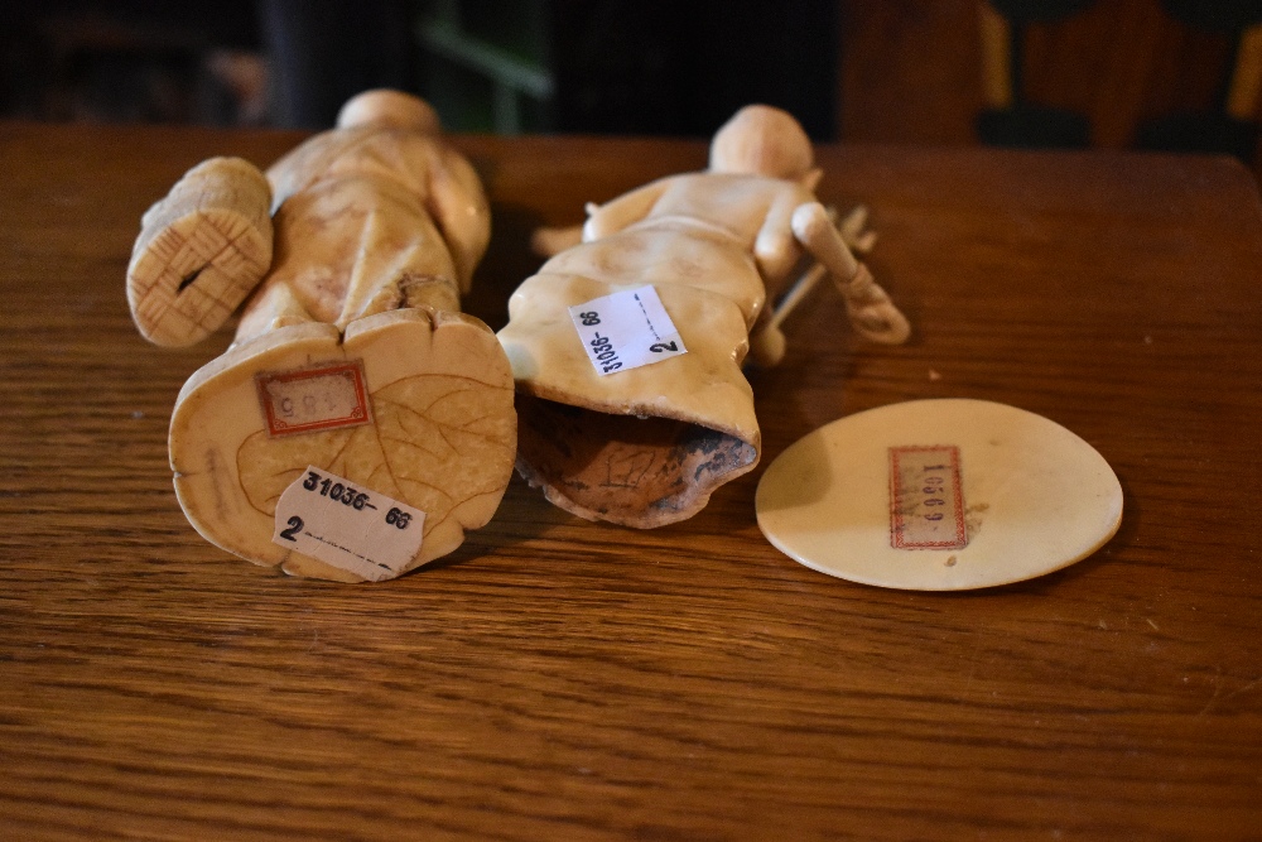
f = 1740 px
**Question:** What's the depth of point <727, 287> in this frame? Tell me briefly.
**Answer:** Roughly 28.3cm.

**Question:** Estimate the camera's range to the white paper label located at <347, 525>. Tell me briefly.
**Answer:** Close to 26.2cm.

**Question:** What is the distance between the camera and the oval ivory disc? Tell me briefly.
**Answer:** The oval ivory disc sits about 27.9cm away.

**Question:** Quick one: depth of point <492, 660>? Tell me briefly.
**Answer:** 26.0cm or so.

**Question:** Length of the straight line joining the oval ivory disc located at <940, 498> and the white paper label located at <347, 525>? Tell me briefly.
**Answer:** 9.4cm

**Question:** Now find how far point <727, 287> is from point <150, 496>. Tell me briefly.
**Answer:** Looks like 10.3cm.

